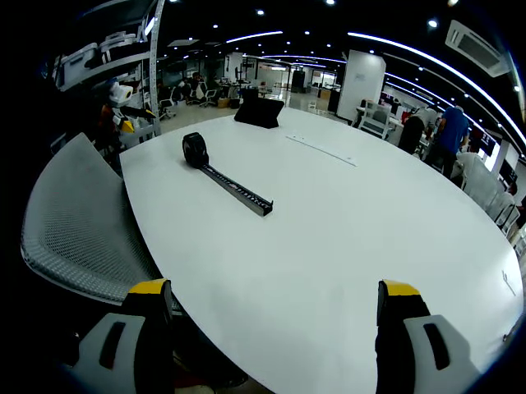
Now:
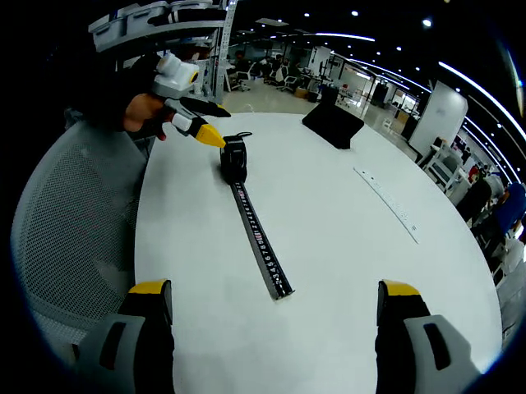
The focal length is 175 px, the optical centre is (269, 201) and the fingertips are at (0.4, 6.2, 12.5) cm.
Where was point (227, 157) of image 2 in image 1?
[191, 148]
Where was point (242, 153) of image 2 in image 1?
[202, 141]
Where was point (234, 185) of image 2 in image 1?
[202, 167]
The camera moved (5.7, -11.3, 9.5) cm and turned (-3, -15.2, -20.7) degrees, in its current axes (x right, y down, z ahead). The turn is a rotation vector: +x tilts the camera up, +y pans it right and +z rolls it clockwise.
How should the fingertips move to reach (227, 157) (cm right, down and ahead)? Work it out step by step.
Match in image 1: (191, 148)
Lens distortion: too large to triangulate
Depth ≈ 32.3 cm
Right of the camera ≈ -8.2 cm
Down from the camera ≈ -8.6 cm
From the fingertips = (right, down, depth) − fingertips = (-8.2, -8.6, 32.3) − (0.4, 6.2, 12.5) = (-8.6, -14.8, 19.8) cm
Between the fingers? no
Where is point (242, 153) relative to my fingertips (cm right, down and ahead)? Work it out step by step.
Match in image 1: (202, 141)
Lens distortion: too large to triangulate
Depth ≈ 32.4 cm
Right of the camera ≈ -5.1 cm
Down from the camera ≈ -9.4 cm
From the fingertips = (right, down, depth) − fingertips = (-5.1, -9.4, 32.4) − (0.4, 6.2, 12.5) = (-5.5, -15.6, 19.9) cm
Between the fingers? no
